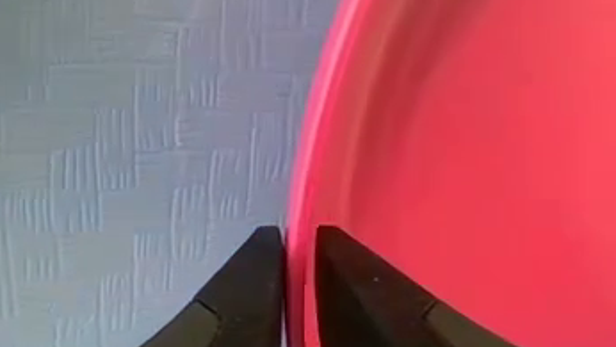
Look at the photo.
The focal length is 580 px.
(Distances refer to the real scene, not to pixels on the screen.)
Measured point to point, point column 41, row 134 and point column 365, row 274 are 7 centimeters apart.
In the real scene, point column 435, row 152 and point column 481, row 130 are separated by 1 centimeter, point to point.
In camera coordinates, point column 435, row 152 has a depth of 12 centimeters.
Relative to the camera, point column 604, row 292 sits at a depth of 15 centimeters.
